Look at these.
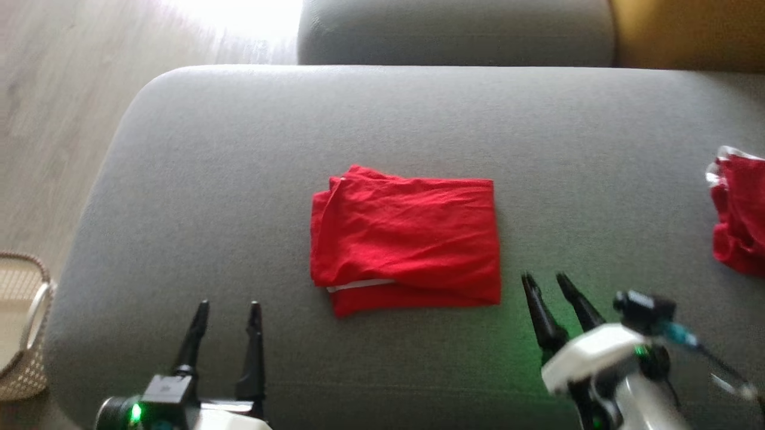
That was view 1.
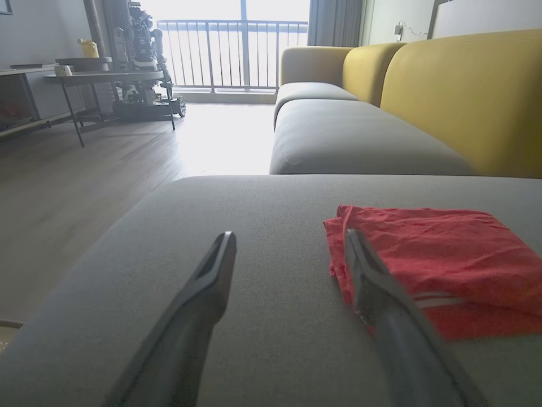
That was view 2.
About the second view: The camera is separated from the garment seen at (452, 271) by 22.7 cm.
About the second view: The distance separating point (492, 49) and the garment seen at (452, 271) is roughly 87.0 cm.
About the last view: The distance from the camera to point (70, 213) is 120.5 cm.
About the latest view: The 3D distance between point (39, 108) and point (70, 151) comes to 47.3 cm.
